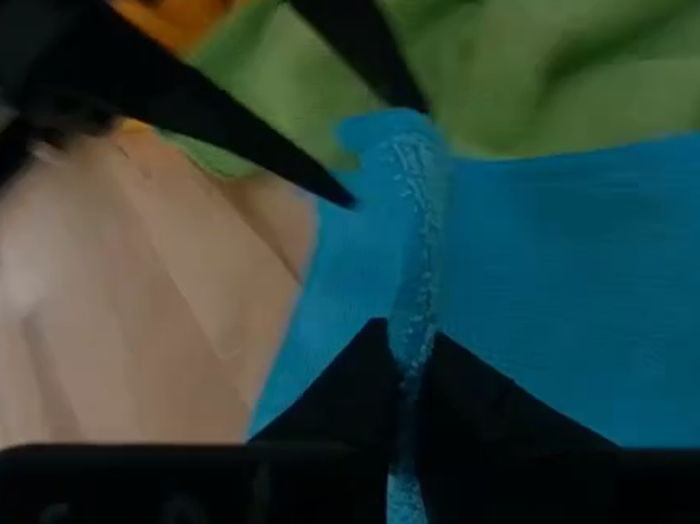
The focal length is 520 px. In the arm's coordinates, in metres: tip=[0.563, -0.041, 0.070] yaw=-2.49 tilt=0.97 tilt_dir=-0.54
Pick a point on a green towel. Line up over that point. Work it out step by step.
Green towel: pixel (575, 55)
Where the gripper would land: (499, 414)
Offset right in the picture ≈ 0.048 m
Offset up in the picture ≈ 0.089 m
Picture right, in the arm's axes = (cos(yaw), sin(yaw)) = (cos(-2.49), sin(-2.49)) = (-0.795, -0.606)
Picture up, in the arm's axes = (-sin(yaw), cos(yaw)) = (0.606, -0.795)
Move = offset right * picture right + offset up * picture up = 0.048 * (-0.795, -0.606) + 0.089 * (0.606, -0.795) = (0.016, -0.100) m
New position = tip + move = (0.563, -0.041) + (0.016, -0.100) = (0.579, -0.141) m
Length of the move = sqrt(0.016^2 + (-0.100)^2) = 0.101 m
Already lined up (within 0.02 m)? 0.101 >= 0.02, so no
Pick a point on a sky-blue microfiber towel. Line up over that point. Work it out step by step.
Sky-blue microfiber towel: pixel (583, 260)
Where the gripper would land: (499, 414)
Offset right in the picture ≈ 0.036 m
Offset up in the picture ≈ 0.027 m
Picture right, in the arm's axes = (cos(yaw), sin(yaw)) = (cos(-2.49), sin(-2.49)) = (-0.795, -0.606)
Picture up, in the arm's axes = (-sin(yaw), cos(yaw)) = (0.606, -0.795)
Move = offset right * picture right + offset up * picture up = 0.036 * (-0.795, -0.606) + 0.027 * (0.606, -0.795) = (-0.012, -0.043) m
New position = tip + move = (0.563, -0.041) + (-0.012, -0.043) = (0.551, -0.084) m
Length of the move = sqrt((-0.012)^2 + (-0.043)^2) = 0.045 m
Already lined up (within 0.02 m)? 0.045 >= 0.02, so no
